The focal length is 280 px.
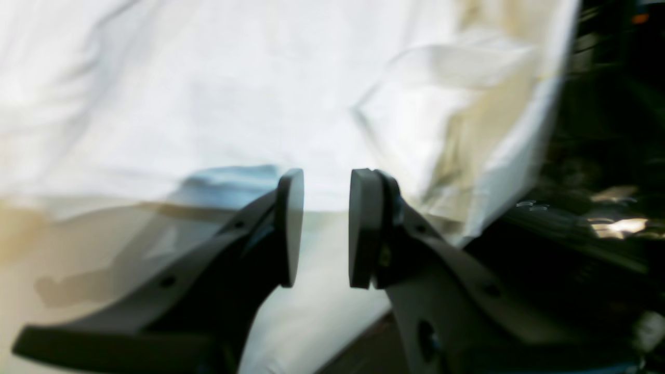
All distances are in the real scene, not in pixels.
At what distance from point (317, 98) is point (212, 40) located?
6.0cm

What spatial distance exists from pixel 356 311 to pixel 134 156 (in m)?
0.230

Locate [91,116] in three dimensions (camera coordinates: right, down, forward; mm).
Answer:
(-85, -25, 96)

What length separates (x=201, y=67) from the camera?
0.374ft

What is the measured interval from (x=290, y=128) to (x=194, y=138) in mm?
49

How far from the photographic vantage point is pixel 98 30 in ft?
0.295

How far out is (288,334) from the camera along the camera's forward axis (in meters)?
0.214

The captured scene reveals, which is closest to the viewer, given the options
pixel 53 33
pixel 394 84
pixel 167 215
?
pixel 53 33

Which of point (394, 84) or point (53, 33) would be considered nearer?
point (53, 33)

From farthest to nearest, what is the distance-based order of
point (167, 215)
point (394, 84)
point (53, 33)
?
point (394, 84) > point (167, 215) > point (53, 33)

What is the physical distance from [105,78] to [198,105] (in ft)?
0.101

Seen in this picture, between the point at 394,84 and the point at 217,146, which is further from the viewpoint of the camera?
the point at 394,84

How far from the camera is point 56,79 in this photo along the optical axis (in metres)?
0.088

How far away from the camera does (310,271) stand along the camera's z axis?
0.674ft

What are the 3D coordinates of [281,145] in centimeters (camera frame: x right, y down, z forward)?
(-3.1, -2.4, 15.2)

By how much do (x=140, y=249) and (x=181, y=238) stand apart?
1.7 centimetres

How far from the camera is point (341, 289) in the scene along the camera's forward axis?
24.1 cm

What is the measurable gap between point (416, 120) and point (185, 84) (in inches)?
6.82

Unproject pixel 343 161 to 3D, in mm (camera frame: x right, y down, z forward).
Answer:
(4, -19, 190)

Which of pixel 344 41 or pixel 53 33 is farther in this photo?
pixel 344 41

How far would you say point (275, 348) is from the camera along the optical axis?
0.685 feet

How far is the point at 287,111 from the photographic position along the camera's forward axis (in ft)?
0.485

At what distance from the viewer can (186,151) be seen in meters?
0.121
